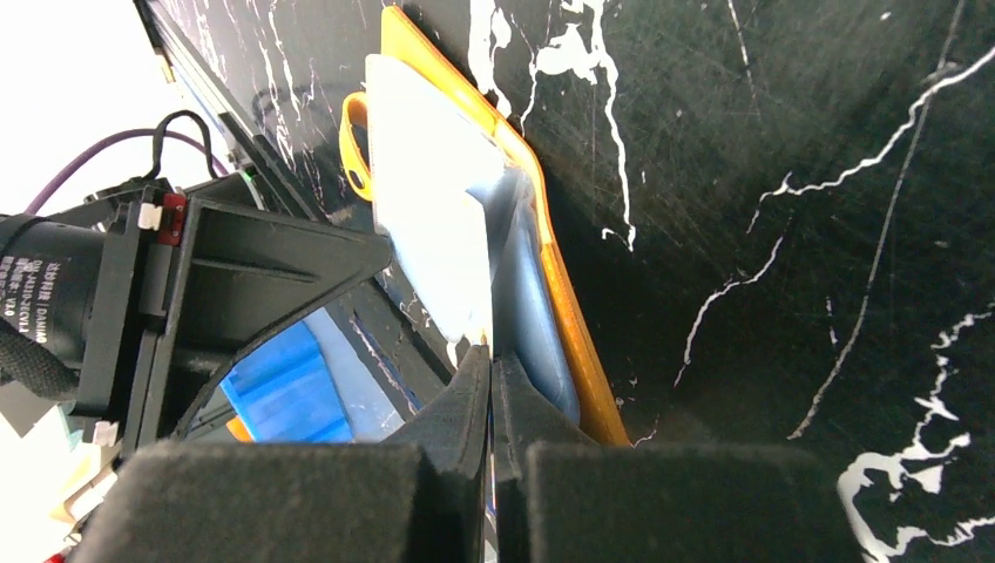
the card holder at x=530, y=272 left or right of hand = right
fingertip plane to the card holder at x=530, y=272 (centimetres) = 0.7
